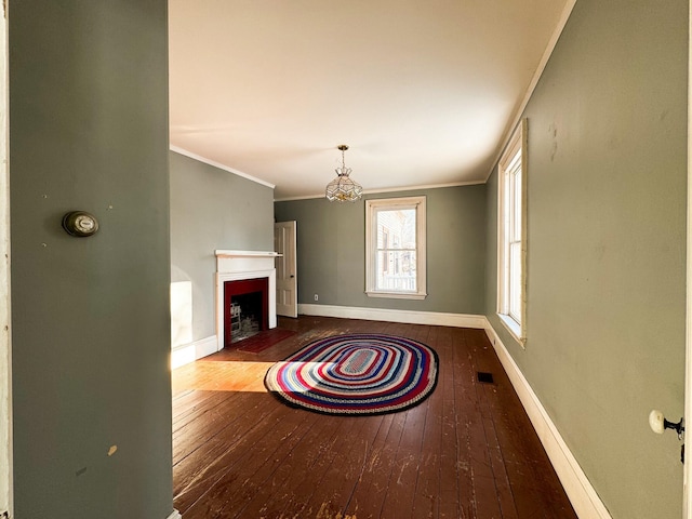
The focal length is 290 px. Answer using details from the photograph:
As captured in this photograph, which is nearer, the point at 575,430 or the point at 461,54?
the point at 575,430

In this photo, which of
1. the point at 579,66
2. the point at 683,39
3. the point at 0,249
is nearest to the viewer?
the point at 0,249

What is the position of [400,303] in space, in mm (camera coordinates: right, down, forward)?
(1008, 809, 5363)

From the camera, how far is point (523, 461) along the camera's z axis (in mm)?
1727

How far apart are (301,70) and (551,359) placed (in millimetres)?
2441

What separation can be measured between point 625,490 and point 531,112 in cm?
226

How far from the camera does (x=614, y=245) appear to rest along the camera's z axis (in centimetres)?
109

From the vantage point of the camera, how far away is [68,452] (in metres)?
0.91

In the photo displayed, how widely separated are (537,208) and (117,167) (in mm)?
2363

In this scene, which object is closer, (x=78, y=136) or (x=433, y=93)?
(x=78, y=136)

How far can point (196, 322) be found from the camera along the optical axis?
3566 millimetres

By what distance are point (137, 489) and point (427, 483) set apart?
1.36 metres

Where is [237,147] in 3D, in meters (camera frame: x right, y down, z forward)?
(-1.24, -1.28, 3.31)

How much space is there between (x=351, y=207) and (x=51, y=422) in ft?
16.6

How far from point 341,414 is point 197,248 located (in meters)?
2.60

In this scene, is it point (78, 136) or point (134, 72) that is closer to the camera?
point (78, 136)

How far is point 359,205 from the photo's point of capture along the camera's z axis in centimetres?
554

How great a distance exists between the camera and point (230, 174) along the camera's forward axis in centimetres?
413

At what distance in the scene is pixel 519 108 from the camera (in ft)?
8.02

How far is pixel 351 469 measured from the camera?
167 cm

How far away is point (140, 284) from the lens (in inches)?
43.8

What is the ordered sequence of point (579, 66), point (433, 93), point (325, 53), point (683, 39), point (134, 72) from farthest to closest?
1. point (433, 93)
2. point (325, 53)
3. point (579, 66)
4. point (134, 72)
5. point (683, 39)

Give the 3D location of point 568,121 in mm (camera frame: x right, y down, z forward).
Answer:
(1160, -719, 1516)
